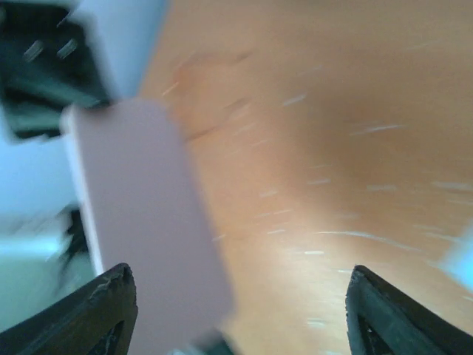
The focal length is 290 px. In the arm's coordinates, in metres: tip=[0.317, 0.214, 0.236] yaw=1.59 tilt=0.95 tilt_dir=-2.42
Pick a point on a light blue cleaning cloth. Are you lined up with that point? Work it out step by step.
Light blue cleaning cloth: at (457, 264)
Spot straight below the gripper: (412, 245)
Gap right in the image ≈ 0.031 m
Gap up in the image ≈ -0.015 m
Image right, in the arm's axes = (cos(yaw), sin(yaw)) = (cos(1.59), sin(1.59)) = (-0.019, 1.000)
Image up, in the arm's axes = (-sin(yaw), cos(yaw)) = (-1.000, -0.019)
Move = gap right * image right + gap up * image up = 0.031 * (-0.019, 1.000) + (-0.015) * (-1.000, -0.019) = (0.014, 0.031) m
Target = tip + move = (0.317, 0.214) + (0.014, 0.031) = (0.331, 0.245) m
Length of the move = sqrt(0.014^2 + 0.031^2) = 0.034 m
Lined up (within 0.02 m)? 0.034 >= 0.02, so no
